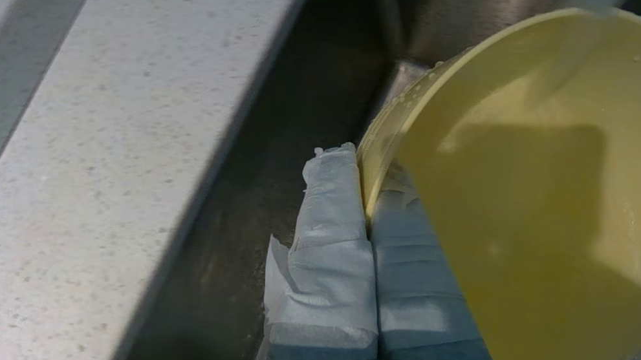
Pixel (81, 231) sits 25.2 cm from the camera.
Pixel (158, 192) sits 24.9 cm from the camera.
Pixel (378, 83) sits 44.5 cm from the camera.
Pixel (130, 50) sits 27.2 cm from the camera.
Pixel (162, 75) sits 26.4 cm from the camera.
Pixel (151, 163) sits 25.3 cm from the camera.
